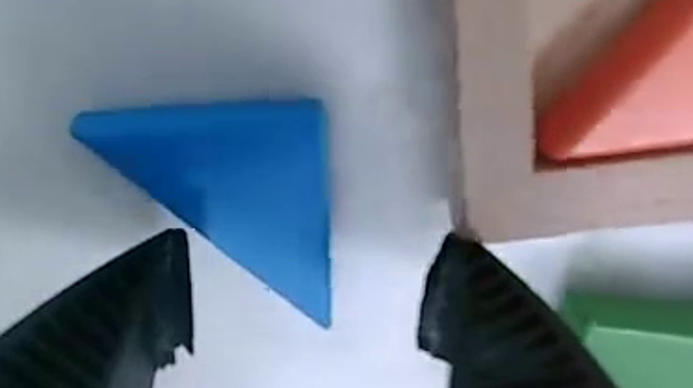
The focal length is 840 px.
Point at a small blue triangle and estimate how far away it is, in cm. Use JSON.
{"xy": [240, 168], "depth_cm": 11.6}
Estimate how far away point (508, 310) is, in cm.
10.2
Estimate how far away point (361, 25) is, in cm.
11.1
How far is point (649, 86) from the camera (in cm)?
10.6
